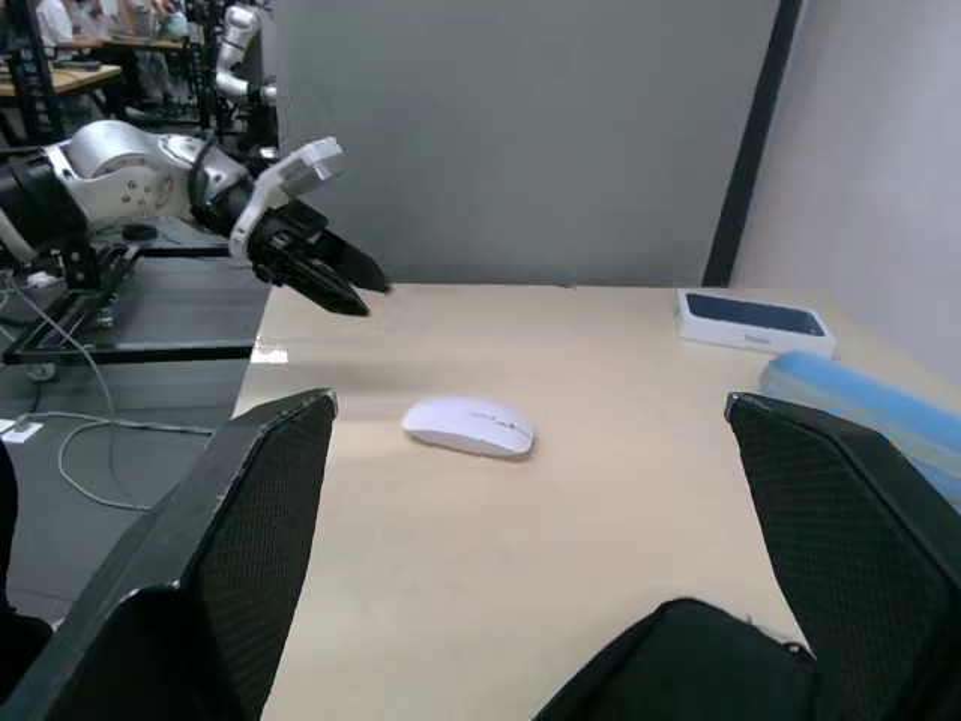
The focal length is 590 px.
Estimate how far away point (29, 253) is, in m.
0.389
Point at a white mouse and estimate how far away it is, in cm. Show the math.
Position in the image: (461, 424)
Endpoints: (407, 412), (534, 438)
Size in the image = √((534 - 407)² + (438 - 412)²) = 130 px
Real size ≈ 10.5 cm
Distance from the camera = focal length · real size / size in the image = 590 · 10.5 / 130 = 47.7 cm
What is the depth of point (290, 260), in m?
0.456
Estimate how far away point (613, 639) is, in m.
0.328
